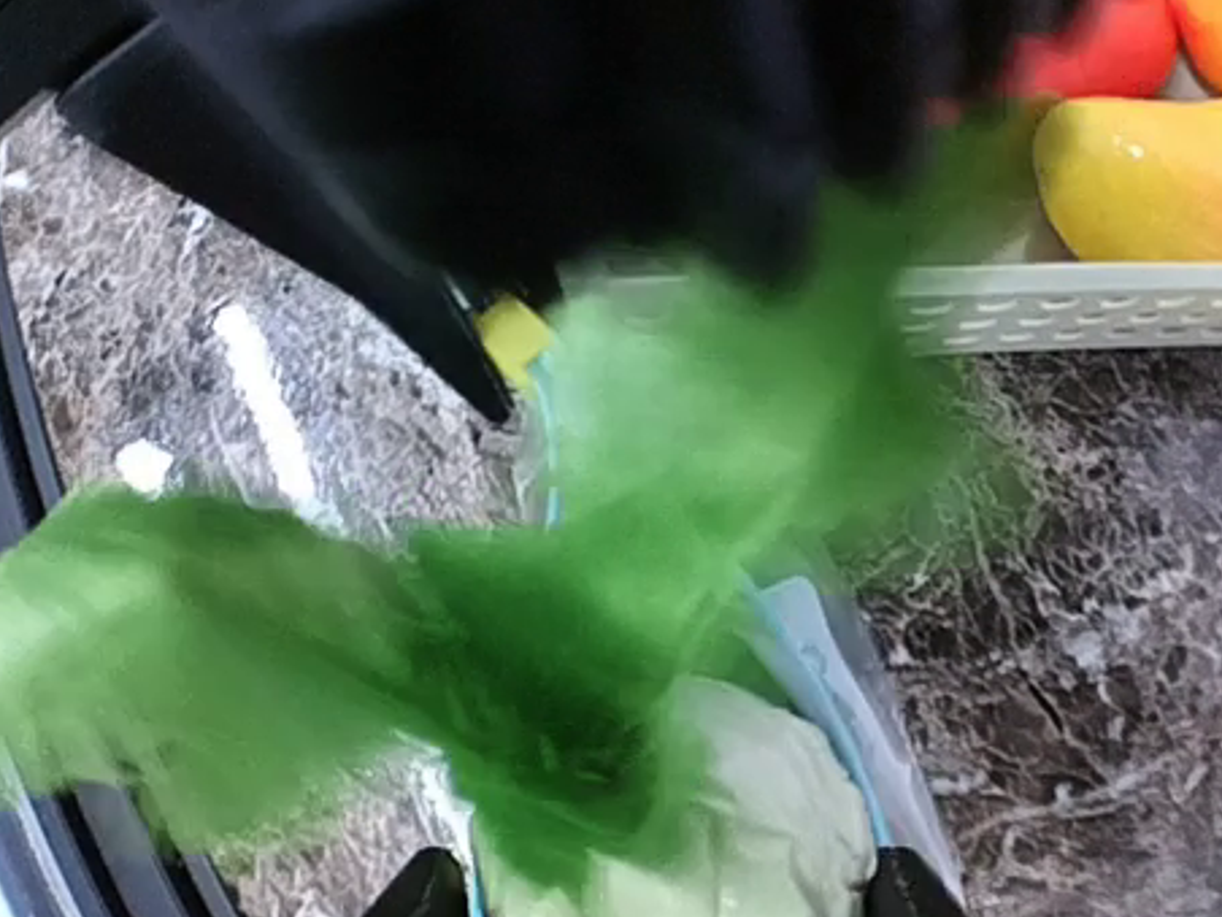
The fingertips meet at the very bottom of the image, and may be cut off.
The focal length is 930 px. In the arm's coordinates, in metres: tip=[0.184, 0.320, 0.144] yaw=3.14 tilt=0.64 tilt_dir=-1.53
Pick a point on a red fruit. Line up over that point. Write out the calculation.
Red fruit: pixel (1117, 44)
Where the gripper would land: (667, 894)
Offset right in the picture ≈ 0.119 m
Offset up in the picture ≈ 0.173 m
Picture right, in the arm's axes = (cos(yaw), sin(yaw)) = (cos(3.14), sin(3.14)) = (-1.000, 0.002)
Picture up, in the arm's axes = (-sin(yaw), cos(yaw)) = (-0.002, -1.000)
Move = offset right × picture right + offset up × picture up = 0.119 × (-1.000, 0.002) + 0.173 × (-0.002, -1.000) = (-0.119, -0.173) m
New position = tip + move = (0.184, 0.320) + (-0.119, -0.173) = (0.065, 0.147) m
Length of the move = √((-0.119)² + (-0.173)²) = 0.210 m
Lined up before moving (within 0.02 m)? 0.210 ≥ 0.02, so no
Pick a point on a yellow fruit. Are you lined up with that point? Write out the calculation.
Yellow fruit: pixel (1220, 179)
Where the gripper would land: (667, 894)
Offset right in the picture ≈ 0.129 m
Offset up in the picture ≈ 0.124 m
Picture right, in the arm's axes = (cos(yaw), sin(yaw)) = (cos(3.14), sin(3.14)) = (-1.000, 0.002)
Picture up, in the arm's axes = (-sin(yaw), cos(yaw)) = (-0.002, -1.000)
Move = offset right × picture right + offset up × picture up = 0.129 × (-1.000, 0.002) + 0.124 × (-0.002, -1.000) = (-0.129, -0.124) m
New position = tip + move = (0.184, 0.320) + (-0.129, -0.124) = (0.055, 0.196) m
Length of the move = √((-0.129)² + (-0.124)²) = 0.179 m
Lined up (within 0.02 m)? 0.179 ≥ 0.02, so no
